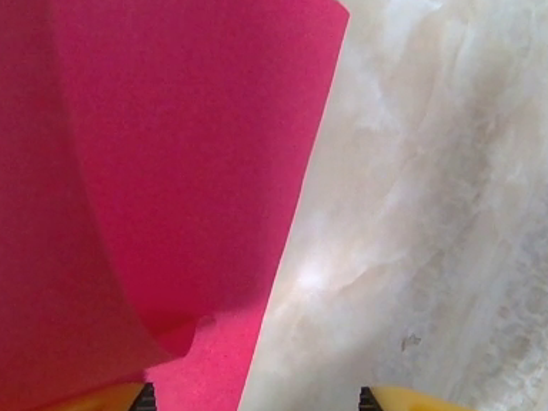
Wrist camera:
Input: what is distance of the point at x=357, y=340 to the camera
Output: Its depth is about 150mm.
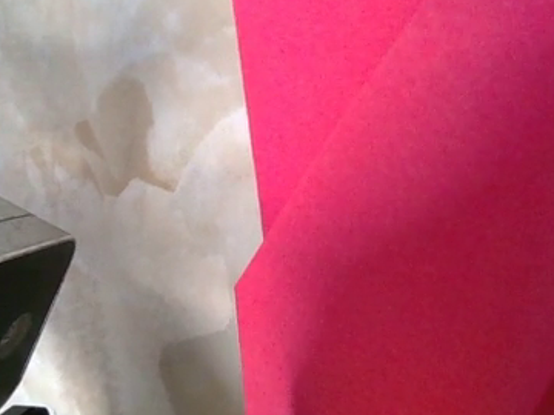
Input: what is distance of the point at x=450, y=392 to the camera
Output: Its depth is about 81mm.
